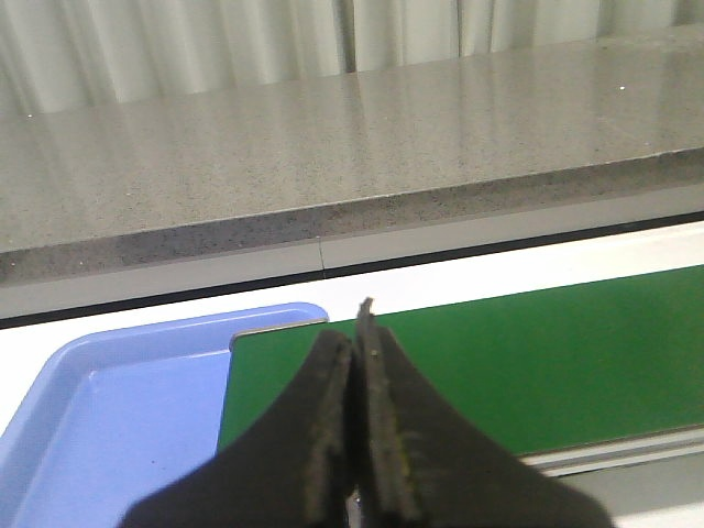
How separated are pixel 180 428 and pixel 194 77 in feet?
2.769

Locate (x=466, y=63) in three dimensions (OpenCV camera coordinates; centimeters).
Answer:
(22.8, -35.7, 108.7)

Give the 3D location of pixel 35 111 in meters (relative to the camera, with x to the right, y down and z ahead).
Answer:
(-0.641, -0.263, 1.107)

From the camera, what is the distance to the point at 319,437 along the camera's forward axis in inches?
2.69

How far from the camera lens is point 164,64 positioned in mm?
1099

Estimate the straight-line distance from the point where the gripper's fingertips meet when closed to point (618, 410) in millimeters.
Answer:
273

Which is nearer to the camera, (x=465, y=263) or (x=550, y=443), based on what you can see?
(x=550, y=443)

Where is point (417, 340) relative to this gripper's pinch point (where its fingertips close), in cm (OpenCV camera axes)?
(4.8, 4.0, 28.5)

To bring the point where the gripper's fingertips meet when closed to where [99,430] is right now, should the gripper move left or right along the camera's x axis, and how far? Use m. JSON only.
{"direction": "left", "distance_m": 0.207}

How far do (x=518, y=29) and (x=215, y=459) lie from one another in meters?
1.231

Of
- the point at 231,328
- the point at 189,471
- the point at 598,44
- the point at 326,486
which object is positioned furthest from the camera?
the point at 598,44

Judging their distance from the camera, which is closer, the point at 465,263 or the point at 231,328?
the point at 231,328

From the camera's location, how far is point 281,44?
1.100 m

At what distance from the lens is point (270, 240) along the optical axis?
589mm

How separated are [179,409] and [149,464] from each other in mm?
54

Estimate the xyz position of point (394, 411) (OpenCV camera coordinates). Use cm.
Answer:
(0.6, 2.4, 7.7)

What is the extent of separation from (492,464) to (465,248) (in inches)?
22.49

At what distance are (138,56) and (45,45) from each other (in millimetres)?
167

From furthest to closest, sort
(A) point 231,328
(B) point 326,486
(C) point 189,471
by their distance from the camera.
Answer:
(A) point 231,328 → (C) point 189,471 → (B) point 326,486

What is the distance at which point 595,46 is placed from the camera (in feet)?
3.558

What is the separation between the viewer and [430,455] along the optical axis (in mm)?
65

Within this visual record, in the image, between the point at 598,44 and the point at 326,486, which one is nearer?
the point at 326,486

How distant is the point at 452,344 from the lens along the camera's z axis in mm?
393

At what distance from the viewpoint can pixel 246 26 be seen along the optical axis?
42.25 inches

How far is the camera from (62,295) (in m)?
0.597

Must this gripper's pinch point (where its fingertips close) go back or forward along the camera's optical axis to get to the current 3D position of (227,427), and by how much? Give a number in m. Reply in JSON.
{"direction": "forward", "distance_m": 0.234}

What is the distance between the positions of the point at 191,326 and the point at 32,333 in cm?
20.6
